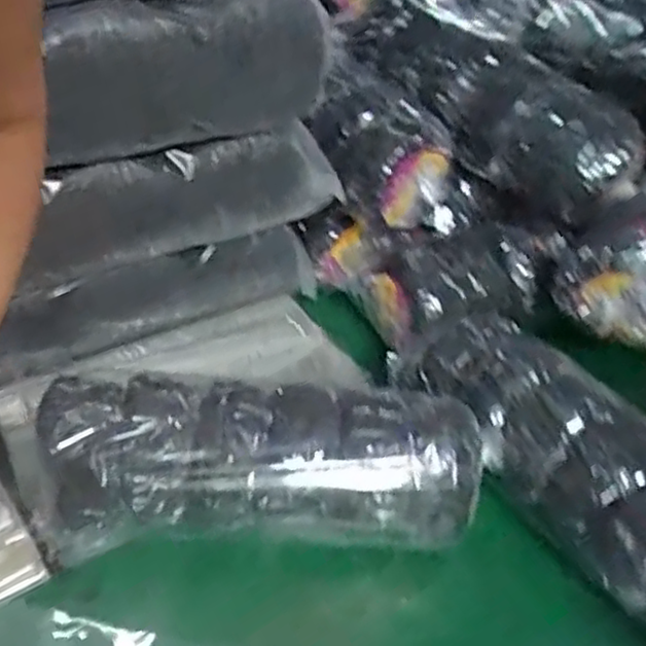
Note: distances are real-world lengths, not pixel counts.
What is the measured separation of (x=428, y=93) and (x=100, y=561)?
896 mm

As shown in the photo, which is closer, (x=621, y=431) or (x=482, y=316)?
(x=621, y=431)

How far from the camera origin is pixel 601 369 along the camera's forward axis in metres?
1.100

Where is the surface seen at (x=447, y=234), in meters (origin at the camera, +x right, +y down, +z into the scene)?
(0.221, -0.157, 1.341)

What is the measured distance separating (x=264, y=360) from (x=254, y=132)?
1.265 feet

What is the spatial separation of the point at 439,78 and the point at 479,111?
0.091 meters

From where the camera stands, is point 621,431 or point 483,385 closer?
point 621,431

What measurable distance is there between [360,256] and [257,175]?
26.5 centimetres

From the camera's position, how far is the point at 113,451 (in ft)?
2.871

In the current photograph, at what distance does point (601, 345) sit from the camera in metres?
1.117

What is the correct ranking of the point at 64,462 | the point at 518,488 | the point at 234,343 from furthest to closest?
the point at 234,343
the point at 518,488
the point at 64,462

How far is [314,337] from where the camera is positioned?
50.80 inches

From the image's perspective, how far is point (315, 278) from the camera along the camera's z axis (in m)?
1.355

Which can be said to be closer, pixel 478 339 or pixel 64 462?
pixel 64 462

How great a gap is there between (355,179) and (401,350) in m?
0.268

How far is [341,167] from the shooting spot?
3.790 feet

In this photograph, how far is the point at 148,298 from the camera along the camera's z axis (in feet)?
3.801

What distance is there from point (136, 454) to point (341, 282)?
0.569m

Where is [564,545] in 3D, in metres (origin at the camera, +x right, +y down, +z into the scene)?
(0.312, 0.288, 0.969)

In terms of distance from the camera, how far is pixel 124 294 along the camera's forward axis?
3.912 ft

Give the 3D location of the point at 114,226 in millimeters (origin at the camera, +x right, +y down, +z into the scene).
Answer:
(-280, -129, 1012)

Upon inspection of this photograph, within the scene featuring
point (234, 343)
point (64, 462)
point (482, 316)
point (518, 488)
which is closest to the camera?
point (64, 462)

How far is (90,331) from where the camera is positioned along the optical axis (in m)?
1.214
